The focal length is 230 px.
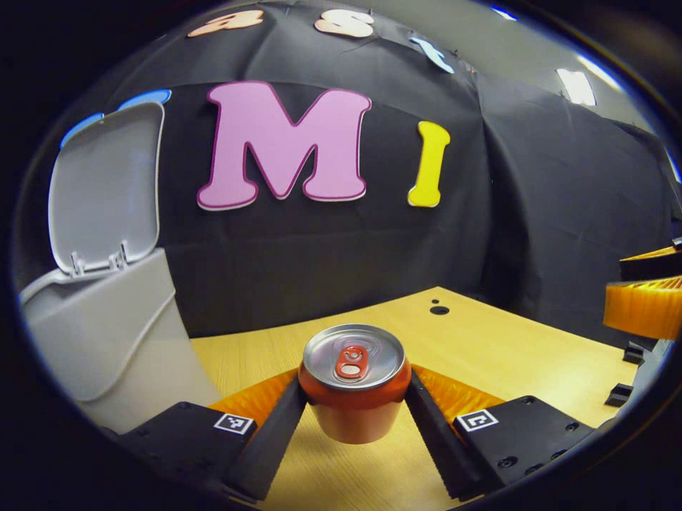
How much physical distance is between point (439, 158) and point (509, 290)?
608mm

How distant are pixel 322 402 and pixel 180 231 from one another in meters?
0.431

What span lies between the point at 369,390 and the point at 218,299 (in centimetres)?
46.3

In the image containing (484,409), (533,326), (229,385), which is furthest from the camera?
(533,326)

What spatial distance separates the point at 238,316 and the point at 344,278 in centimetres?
28.7

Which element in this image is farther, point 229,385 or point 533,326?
point 533,326

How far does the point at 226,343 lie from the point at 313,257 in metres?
0.318

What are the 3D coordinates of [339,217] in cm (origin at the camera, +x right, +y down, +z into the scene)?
(-0.5, -9.8, 50.7)

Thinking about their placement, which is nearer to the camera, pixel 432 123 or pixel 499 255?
pixel 432 123

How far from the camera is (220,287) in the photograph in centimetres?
44.4

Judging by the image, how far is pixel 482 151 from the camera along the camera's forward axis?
63.5cm

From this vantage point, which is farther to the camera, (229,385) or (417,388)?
(229,385)

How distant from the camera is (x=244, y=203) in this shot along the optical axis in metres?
0.399

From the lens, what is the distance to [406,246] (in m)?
0.633

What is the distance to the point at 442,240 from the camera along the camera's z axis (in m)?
0.687

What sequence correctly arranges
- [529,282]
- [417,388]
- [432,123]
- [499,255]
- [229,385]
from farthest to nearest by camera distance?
[499,255] → [529,282] → [432,123] → [229,385] → [417,388]

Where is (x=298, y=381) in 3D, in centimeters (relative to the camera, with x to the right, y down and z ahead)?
(-2.6, 8.2, 11.1)

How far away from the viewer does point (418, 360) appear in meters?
0.379

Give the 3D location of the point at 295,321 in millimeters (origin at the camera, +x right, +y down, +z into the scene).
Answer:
(-121, 194, 558)

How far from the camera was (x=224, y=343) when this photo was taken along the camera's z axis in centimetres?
45.3

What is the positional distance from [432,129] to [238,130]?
512 mm

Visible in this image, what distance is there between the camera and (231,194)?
14.99 inches

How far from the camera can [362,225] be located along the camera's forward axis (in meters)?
0.543
